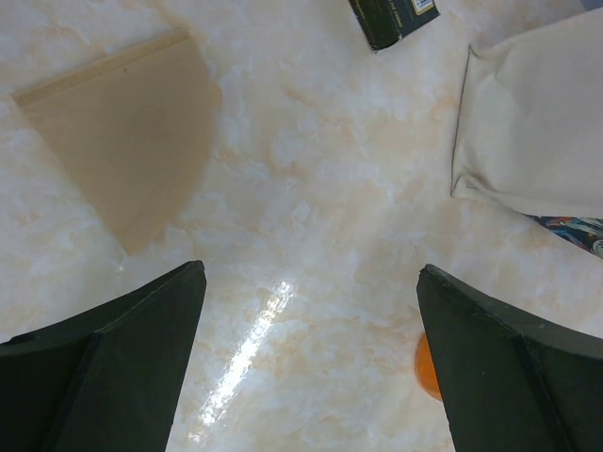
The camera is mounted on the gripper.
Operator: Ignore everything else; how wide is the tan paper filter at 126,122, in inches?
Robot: 4.4 inches
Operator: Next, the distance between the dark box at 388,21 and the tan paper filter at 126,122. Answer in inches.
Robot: My estimate is 8.0 inches.
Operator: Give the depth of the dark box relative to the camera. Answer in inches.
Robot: Somewhere near 10.9 inches.
